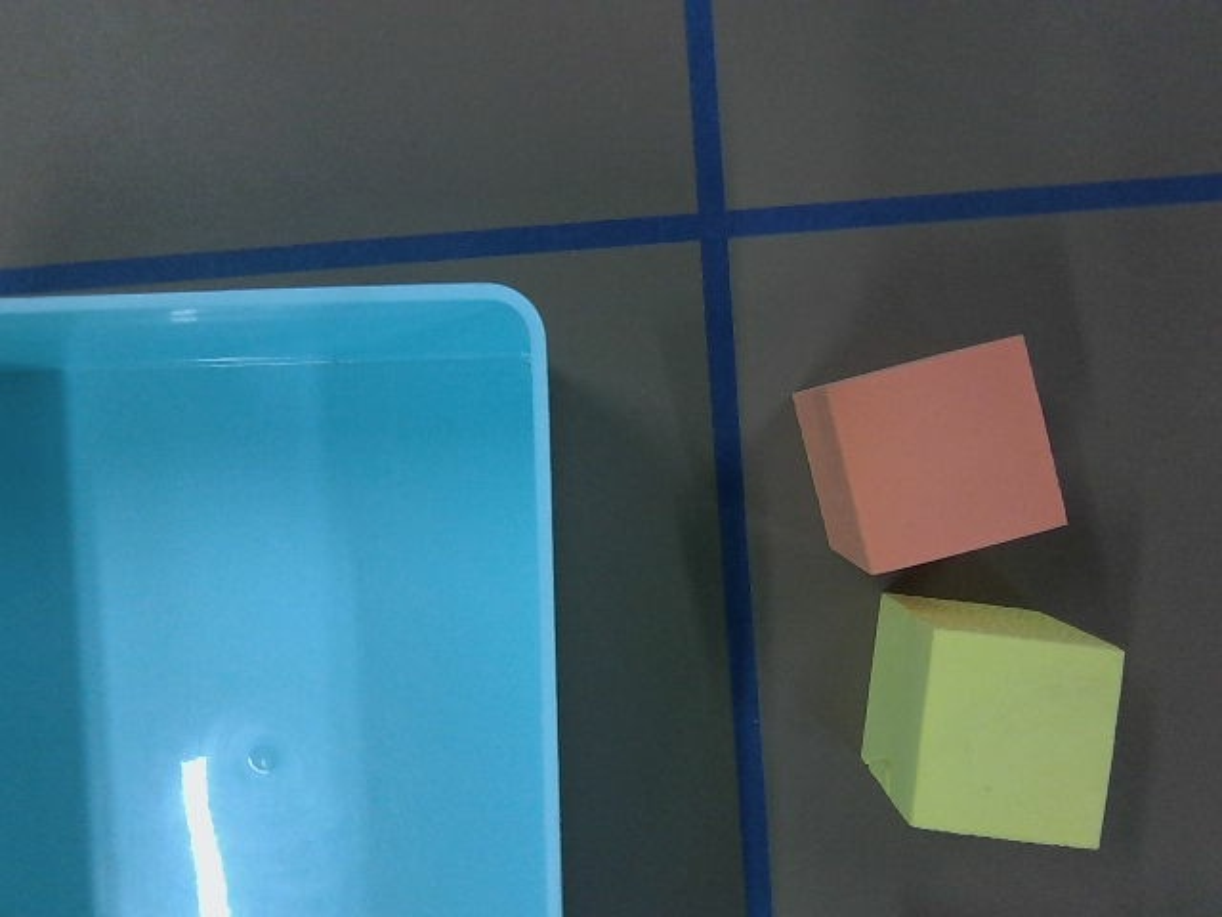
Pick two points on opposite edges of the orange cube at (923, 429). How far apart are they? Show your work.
Physical size ~ 6.0 cm
Endpoints: (907, 363), (954, 552)
Size in pixels = sqrt((954 - 907)**2 + (552 - 363)**2) = 195 px
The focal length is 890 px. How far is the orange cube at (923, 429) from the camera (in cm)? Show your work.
Depth = focal length * physical size / size in pixels = 890 * 6.0 / 195 = 27.4 cm
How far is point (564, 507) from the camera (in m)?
0.334
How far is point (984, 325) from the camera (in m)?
0.326
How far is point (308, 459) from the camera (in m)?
0.333
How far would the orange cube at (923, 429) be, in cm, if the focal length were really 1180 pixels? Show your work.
Depth = focal length * physical size / size in pixels = 1180 * 6.0 / 195 = 36.3 cm
